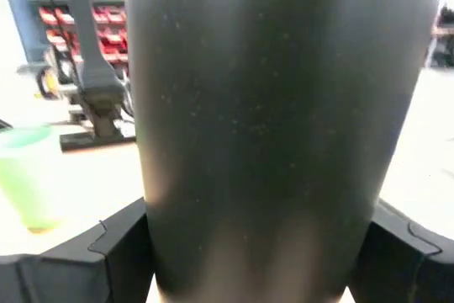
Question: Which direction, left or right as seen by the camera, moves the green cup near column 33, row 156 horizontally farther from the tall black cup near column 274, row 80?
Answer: Left.

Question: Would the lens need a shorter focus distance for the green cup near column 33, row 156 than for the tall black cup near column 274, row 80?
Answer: No.

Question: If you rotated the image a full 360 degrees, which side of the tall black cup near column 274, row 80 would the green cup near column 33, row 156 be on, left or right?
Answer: Left.

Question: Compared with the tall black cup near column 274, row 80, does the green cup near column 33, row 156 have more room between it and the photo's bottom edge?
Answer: No.

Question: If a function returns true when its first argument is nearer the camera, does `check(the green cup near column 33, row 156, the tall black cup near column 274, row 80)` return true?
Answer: No.

